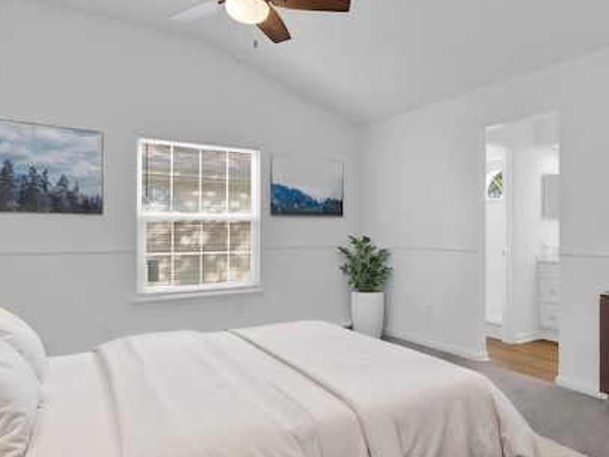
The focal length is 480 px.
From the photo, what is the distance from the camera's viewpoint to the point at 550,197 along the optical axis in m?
5.08

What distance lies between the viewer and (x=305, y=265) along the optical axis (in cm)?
550

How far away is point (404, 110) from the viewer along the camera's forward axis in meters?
5.12

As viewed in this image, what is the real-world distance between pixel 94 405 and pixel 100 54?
3518mm

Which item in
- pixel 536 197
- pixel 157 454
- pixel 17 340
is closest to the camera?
pixel 157 454

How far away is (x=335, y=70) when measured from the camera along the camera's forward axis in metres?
4.73

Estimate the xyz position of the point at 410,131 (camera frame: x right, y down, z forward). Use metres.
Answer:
(1.16, -1.05, 5.10)

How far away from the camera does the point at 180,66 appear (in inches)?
191

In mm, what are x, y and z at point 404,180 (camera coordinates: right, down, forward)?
(1109, -524, 5186)

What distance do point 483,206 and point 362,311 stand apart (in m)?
1.84

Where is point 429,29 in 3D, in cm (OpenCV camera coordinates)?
(98, -155, 364)

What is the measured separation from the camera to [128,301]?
4631 mm

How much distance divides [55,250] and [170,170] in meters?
1.21

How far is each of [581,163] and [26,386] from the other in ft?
11.6

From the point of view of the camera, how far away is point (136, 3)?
4.30m

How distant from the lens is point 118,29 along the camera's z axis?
181 inches

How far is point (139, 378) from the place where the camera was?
7.14 feet

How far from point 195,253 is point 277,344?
2568 mm

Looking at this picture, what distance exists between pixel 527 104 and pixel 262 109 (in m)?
2.74

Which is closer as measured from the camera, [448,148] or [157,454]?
[157,454]

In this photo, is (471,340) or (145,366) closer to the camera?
(145,366)

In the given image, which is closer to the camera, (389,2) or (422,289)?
(389,2)

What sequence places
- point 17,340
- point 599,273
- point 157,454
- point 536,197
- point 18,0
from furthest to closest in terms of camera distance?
point 536,197 > point 18,0 > point 599,273 > point 17,340 > point 157,454
